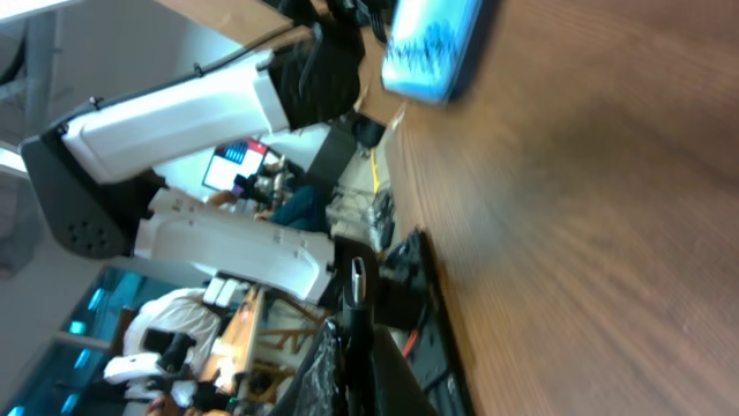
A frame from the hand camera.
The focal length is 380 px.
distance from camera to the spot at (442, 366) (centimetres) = 41.5
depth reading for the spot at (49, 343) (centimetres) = 368.4
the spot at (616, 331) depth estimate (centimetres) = 28.9
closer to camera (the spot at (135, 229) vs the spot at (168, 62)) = spot at (135, 229)
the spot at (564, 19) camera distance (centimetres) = 50.9
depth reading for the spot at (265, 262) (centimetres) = 39.4
